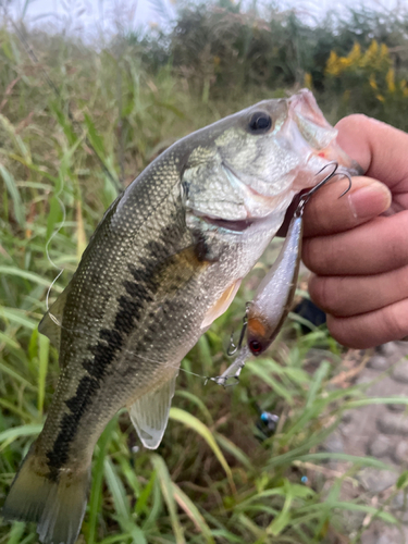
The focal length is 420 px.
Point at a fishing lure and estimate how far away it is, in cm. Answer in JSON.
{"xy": [274, 291], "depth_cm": 15.3}
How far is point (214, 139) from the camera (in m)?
0.169
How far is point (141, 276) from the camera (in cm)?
16.7
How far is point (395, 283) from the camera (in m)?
0.194
